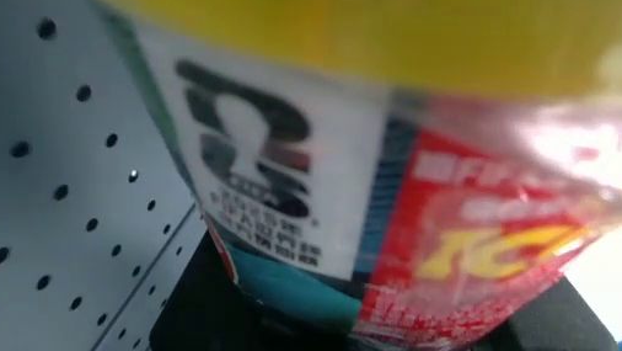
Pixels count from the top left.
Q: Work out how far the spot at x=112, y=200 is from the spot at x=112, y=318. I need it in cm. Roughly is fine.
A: 7 cm
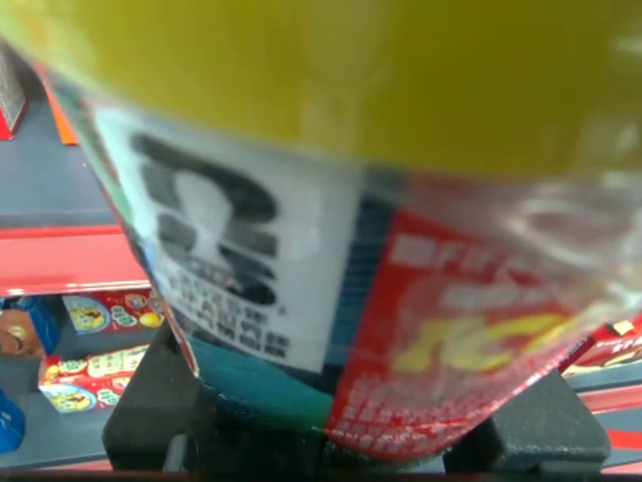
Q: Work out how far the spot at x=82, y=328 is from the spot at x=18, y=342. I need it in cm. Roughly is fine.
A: 8 cm
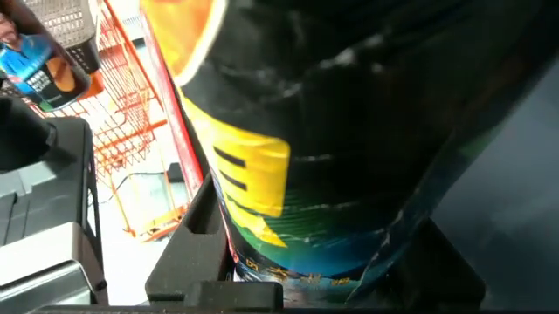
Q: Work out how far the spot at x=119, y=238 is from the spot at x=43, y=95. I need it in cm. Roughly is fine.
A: 105 cm
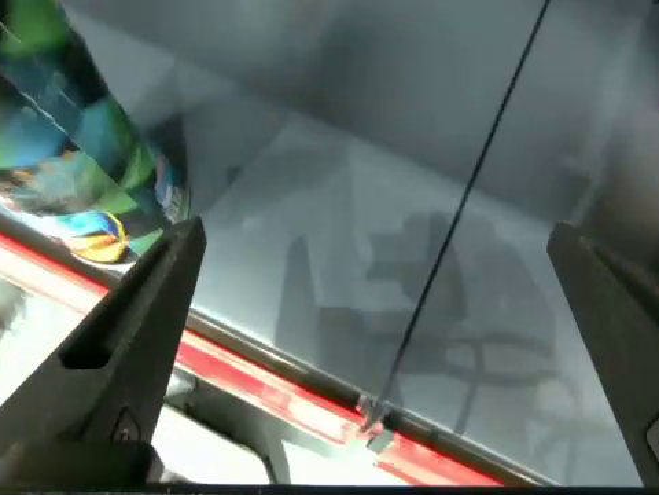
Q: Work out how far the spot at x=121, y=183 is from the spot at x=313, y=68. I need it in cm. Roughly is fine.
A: 16 cm
